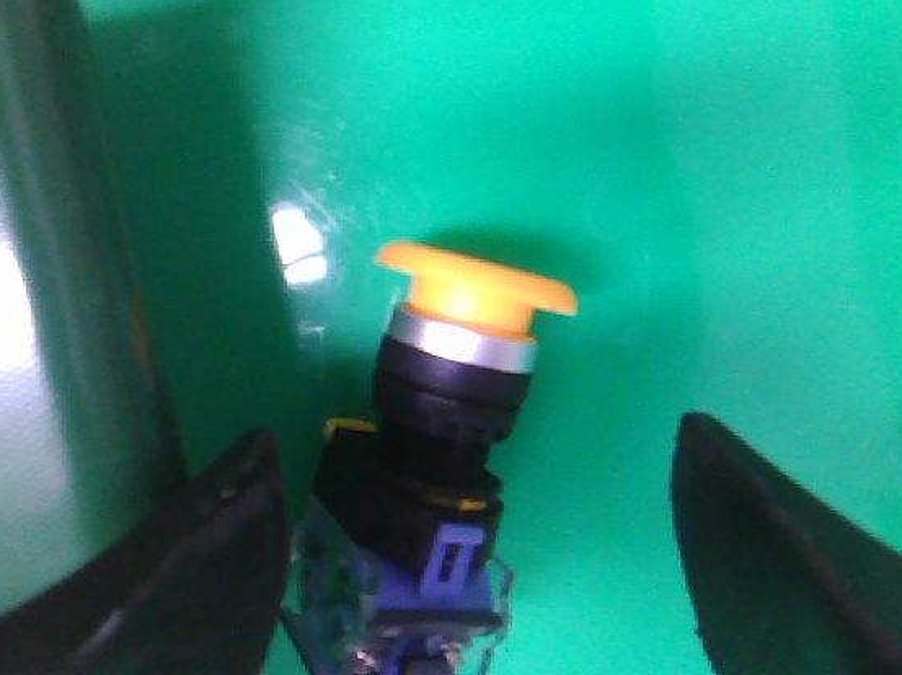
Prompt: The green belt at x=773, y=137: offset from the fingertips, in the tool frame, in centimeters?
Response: Right: 6.3 cm, up: 3.5 cm, forward: 7.8 cm

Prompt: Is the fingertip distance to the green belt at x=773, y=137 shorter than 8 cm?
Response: No

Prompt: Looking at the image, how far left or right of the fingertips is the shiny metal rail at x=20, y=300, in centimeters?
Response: Left: 5.9 cm

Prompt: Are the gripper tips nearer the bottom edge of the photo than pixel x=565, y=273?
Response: Yes

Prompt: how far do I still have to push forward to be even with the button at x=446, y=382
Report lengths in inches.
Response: 0.9 in

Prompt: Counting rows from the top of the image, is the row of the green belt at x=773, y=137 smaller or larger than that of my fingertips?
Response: Smaller

